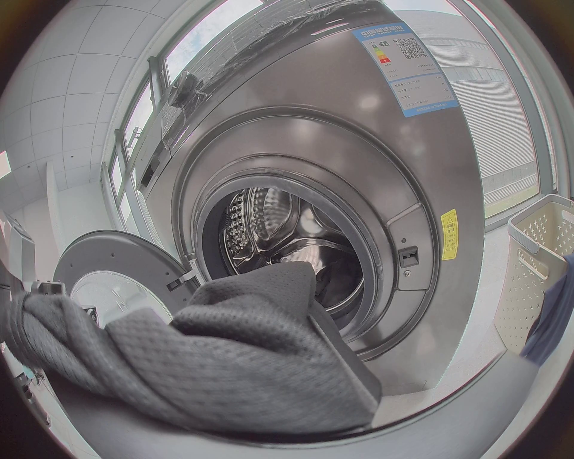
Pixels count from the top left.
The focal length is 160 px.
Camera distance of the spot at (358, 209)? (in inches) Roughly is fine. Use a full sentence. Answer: In camera coordinates, the spot at (358, 209) has a depth of 6 inches.
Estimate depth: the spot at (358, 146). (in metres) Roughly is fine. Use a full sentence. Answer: The spot at (358, 146) lies at roughly 0.13 metres from the camera.
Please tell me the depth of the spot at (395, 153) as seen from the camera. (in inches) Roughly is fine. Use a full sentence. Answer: The range from the camera to the spot at (395, 153) is 5 inches.
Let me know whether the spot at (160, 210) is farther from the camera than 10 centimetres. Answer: Yes
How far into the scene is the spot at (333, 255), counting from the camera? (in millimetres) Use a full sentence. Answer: Measured from the camera, the spot at (333, 255) is 477 millimetres away.
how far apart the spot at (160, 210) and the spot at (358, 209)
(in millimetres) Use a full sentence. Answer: The distance from the spot at (160, 210) to the spot at (358, 209) is 391 millimetres.
